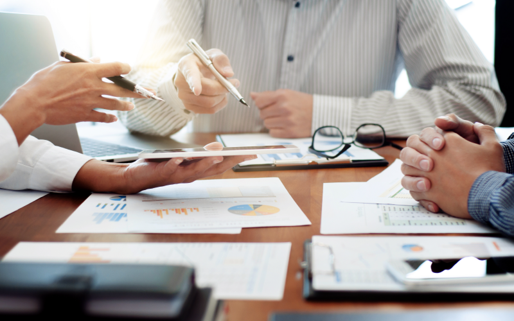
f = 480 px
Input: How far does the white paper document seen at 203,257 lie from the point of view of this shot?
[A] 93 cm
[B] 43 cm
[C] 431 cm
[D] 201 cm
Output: B
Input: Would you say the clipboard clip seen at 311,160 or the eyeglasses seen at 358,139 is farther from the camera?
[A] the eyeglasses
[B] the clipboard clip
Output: A
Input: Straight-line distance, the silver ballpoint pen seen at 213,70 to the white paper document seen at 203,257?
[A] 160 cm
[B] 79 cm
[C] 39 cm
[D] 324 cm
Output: C
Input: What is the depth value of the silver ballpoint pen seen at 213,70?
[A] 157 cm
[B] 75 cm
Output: B
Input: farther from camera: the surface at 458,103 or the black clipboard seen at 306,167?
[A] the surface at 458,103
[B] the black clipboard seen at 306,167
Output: A
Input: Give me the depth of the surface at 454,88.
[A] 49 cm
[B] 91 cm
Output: B
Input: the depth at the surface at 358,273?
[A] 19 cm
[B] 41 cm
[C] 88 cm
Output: B
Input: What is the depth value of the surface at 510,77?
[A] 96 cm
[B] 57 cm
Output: A
